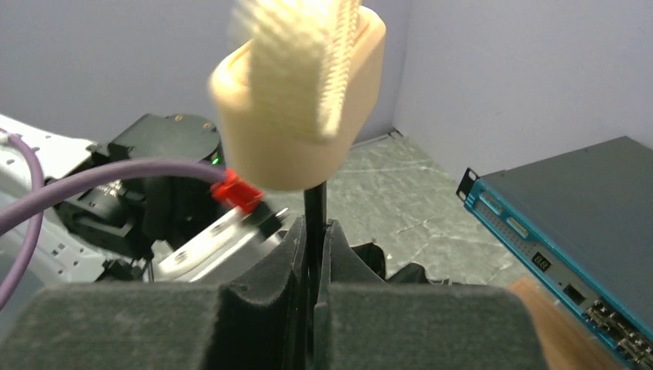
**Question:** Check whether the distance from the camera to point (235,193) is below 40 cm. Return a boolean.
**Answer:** True

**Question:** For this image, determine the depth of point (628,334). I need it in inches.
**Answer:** 10 in.

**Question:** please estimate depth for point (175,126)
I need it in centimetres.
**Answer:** 22 cm.

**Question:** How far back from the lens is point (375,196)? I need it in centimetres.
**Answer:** 79 cm.

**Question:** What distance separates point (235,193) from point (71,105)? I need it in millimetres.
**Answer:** 631 mm.

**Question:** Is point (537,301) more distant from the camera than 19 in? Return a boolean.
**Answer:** True

